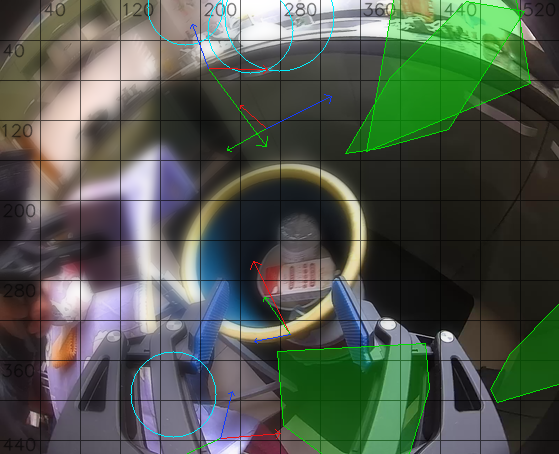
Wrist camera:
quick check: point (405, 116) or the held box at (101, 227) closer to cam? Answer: the held box at (101, 227)
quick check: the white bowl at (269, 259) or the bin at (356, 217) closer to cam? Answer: the bin
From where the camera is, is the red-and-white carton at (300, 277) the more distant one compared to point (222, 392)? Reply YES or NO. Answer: NO
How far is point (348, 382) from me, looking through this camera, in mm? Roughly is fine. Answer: 613mm
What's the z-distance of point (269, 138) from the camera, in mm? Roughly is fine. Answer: 836mm
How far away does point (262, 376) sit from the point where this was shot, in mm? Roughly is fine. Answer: 731mm
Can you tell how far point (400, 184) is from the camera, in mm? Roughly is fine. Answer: 495mm
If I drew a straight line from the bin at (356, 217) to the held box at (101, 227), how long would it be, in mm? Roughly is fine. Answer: 228mm
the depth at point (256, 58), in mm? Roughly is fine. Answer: 462mm
